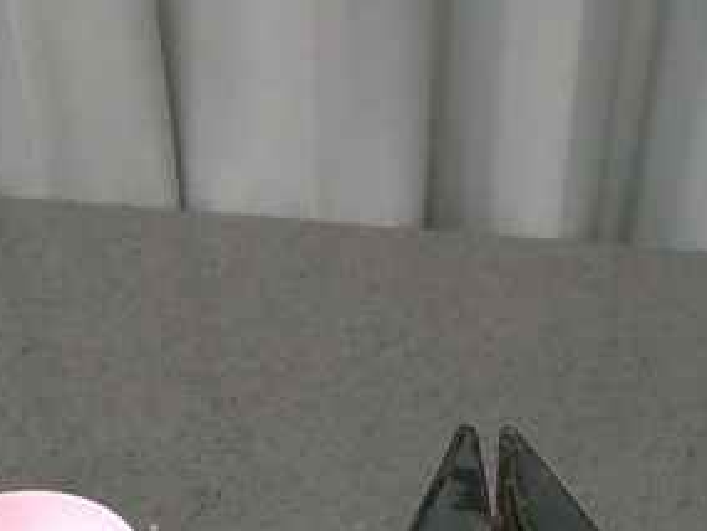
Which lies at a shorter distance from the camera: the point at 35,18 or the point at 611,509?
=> the point at 611,509
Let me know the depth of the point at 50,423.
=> 20.5 in
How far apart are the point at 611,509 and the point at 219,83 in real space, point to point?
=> 14.6 in
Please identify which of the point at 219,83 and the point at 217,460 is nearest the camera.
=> the point at 217,460
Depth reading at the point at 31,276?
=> 24.9 in
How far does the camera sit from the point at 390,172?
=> 26.4 in
